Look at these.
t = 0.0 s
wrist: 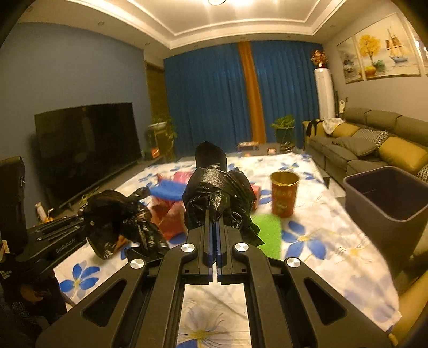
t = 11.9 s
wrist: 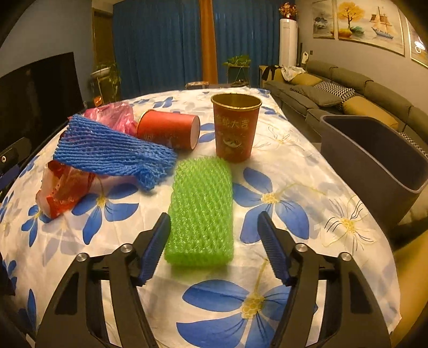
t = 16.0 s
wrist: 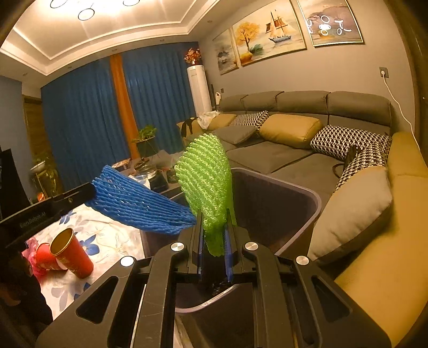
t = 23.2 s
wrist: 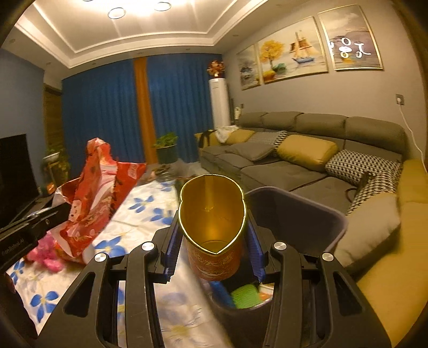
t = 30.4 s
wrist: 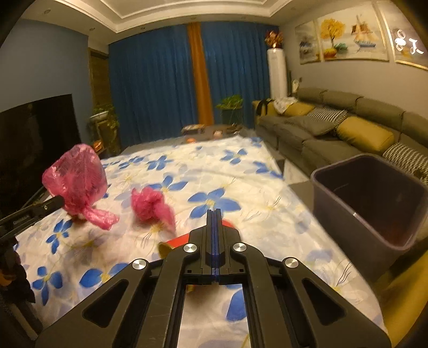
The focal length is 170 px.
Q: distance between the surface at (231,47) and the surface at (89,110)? 109.3 inches
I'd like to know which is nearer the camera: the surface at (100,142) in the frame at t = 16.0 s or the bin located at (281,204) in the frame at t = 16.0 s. the bin located at (281,204) in the frame at t = 16.0 s
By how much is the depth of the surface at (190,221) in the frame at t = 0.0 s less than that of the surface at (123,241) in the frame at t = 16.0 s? 5.9 inches
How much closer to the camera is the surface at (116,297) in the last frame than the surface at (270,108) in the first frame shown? 116.0 inches
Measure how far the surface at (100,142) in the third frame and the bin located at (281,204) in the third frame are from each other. 131.8 inches
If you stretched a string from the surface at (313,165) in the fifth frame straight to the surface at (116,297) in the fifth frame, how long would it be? 60.1 inches
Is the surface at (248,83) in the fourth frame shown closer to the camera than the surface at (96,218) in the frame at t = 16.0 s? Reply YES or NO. NO
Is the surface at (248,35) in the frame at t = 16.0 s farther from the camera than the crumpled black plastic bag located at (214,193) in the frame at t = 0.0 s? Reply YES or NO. YES
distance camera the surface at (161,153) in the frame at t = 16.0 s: 70.8 inches
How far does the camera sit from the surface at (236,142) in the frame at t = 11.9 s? 7.9 inches
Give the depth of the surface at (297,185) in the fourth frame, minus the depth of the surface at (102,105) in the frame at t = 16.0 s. -52.4 inches
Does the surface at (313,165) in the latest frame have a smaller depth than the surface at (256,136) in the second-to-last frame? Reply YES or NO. YES
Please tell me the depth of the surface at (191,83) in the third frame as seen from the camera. 115.4 inches
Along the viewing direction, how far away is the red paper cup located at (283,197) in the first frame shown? 12.1 inches
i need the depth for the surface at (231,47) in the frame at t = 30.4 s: 99.1 inches
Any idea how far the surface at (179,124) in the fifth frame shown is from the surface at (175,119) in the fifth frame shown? 4.8 inches
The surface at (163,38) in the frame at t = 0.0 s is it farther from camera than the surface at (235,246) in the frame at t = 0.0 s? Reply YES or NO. YES
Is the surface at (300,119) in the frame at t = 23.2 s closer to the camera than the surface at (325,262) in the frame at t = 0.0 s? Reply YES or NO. NO
